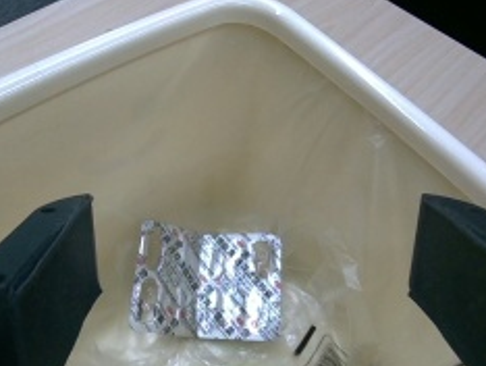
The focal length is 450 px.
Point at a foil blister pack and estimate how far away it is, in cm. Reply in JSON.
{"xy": [206, 288], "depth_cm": 24.3}
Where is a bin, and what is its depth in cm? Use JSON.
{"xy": [206, 117], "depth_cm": 21.2}
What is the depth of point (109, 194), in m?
0.21
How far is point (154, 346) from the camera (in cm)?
23.8
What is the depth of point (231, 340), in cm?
24.2
